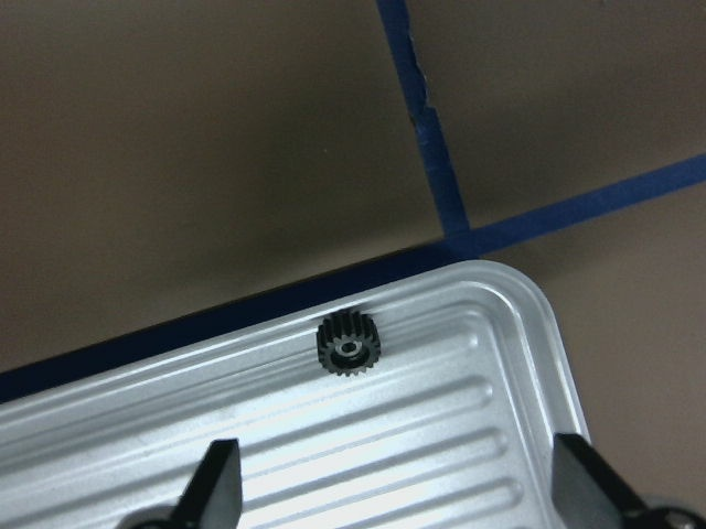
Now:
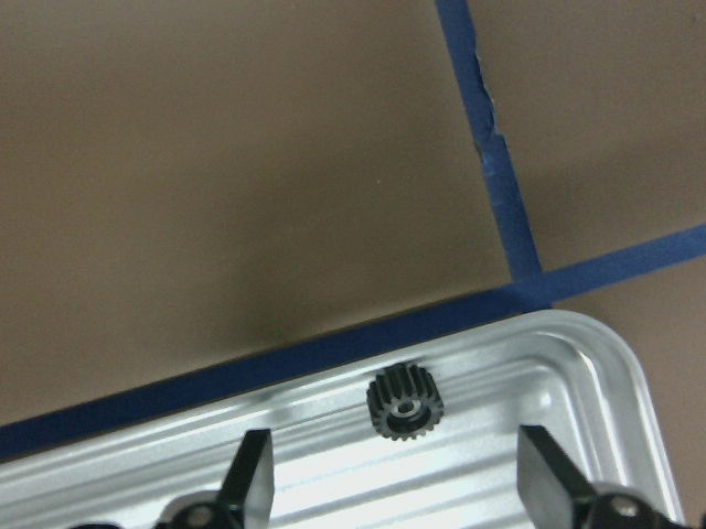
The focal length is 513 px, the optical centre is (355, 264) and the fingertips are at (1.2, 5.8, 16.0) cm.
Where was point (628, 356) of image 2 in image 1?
[542, 300]
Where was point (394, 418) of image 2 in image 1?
[339, 356]
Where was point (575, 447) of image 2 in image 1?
[501, 382]
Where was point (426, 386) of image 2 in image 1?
[365, 328]
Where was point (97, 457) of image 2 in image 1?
[81, 399]
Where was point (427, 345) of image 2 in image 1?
[368, 293]
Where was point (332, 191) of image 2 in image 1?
[286, 159]
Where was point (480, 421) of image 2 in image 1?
[417, 359]
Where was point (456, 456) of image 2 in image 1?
[396, 390]
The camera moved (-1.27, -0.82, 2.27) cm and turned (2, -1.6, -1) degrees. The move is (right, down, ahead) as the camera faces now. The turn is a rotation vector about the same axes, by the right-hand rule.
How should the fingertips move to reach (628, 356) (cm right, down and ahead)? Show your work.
Match in image 1: (542, 300)
Lens distortion: small
Corrected for the turn = (542, 300) rotated by (-2, 1.6, 1) degrees = (558, 322)
Shift in x = 558 − 628 = -70 px
Pixels from centre = 558 − 355 = 203 px
Depth = (focal length × move right − pixels from centre × move ahead) / shift = (513 × (-1.27) − 203 × 2.27) / (-70) = (-651.51 − 460.81) / (-70) = -1112.32 / (-70) = 15.9 cm
Right of the camera = (x − centre x) × depth / focal length = (628 − 355) × 15.9 / 513 = 8.5 cm
Down from the camera = (y − centre y) × depth / focal length = (356 − 264) × 15.9 / 513 = 2.9 cm
Offset = (right, down, depth) − fingertips = (8.5, 2.9, 15.9) − (1.2, 5.8, 16.0) = (7.3, -2.9, -0.1) cm
Between the fingers? no
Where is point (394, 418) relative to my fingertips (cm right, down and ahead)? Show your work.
Match in image 1: (339, 356)
Lens distortion: small
Corrected for the turn = (339, 356) rotated by (-2, 1.6, 1) degrees = (352, 374)
Shift in y = 374 − 418 = -44 px
Pixels from centre = 374 − 264 = 110 px
Depth = (focal length × move down − pixels from centre × move ahead) / shift = (513 × (-0.82) − 110 × 2.27) / (-44) = (-420.66 − 249.7) / (-44) = -670.36 / (-44) = 15.2 cm
Right of the camera = (x − centre x) × depth / focal length = (394 − 355) × 15.2 / 513 = 1.2 cm
Down from the camera = (y − centre y) × depth / focal length = (418 − 264) × 15.2 / 513 = 4.6 cm
Offset = (right, down, depth) − fingertips = (1.2, 4.6, 15.2) − (1.2, 5.8, 16.0) = (0.0, -1.2, -0.8) cm
Between the fingers? maybe
